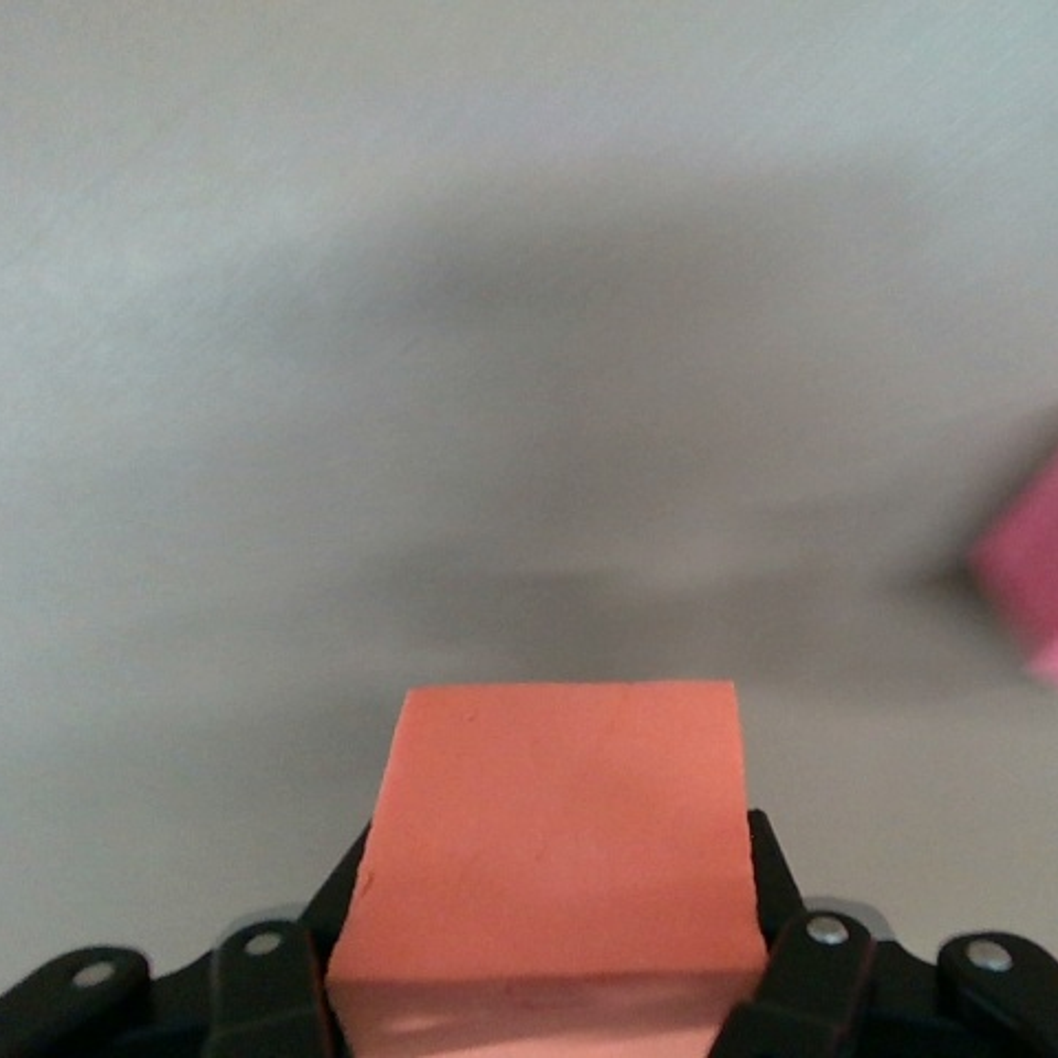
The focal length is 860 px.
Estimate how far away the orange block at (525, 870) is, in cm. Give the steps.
Real span ~ 6.0 cm
Endpoints: (360, 870), (750, 870)
Apparent span = 750 - 360 = 390 px
Depth = focal length * real span / apparent span = 860 * 6.0 / 390 = 13.2 cm
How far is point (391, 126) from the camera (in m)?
0.212
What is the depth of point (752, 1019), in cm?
8.8
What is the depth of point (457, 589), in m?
0.263
